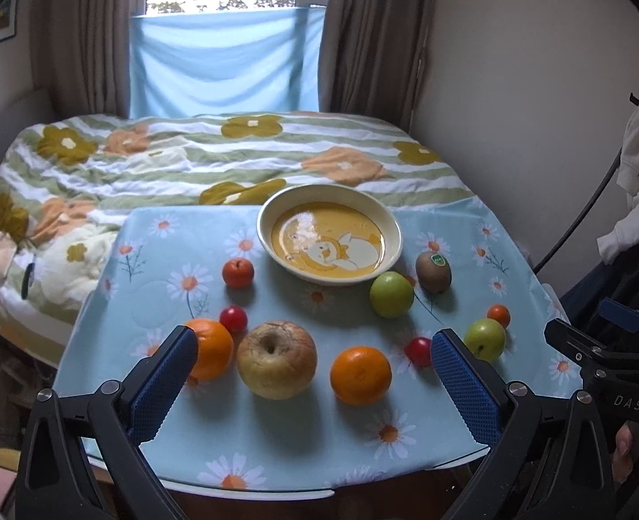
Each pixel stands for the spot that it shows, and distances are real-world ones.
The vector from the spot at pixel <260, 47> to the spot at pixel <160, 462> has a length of 1.68 m.
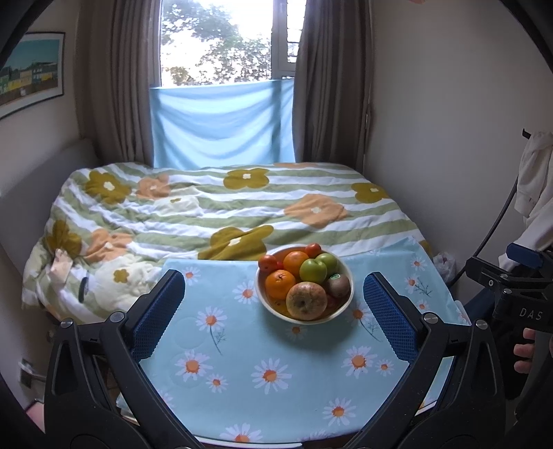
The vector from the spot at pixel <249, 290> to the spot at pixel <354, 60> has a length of 1.57 m.
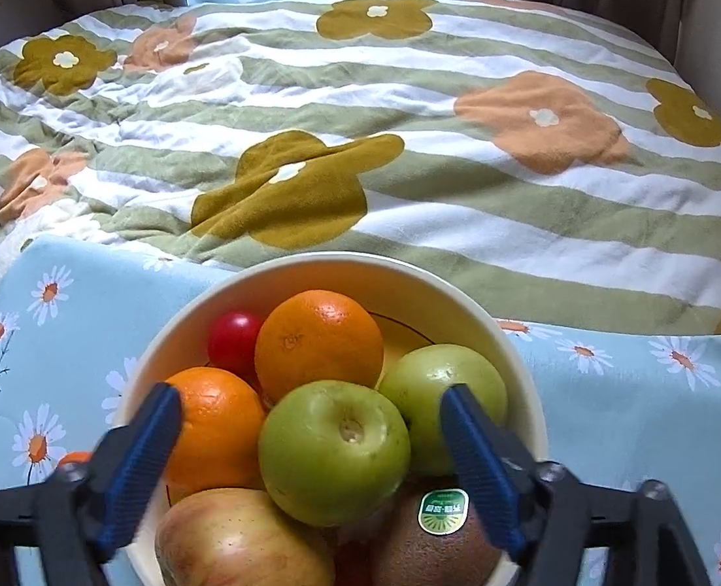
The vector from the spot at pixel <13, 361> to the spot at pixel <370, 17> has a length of 0.89 m.
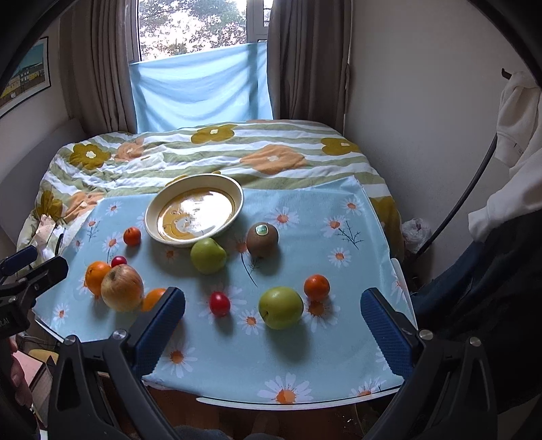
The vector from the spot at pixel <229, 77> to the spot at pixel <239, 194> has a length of 1.38 m.
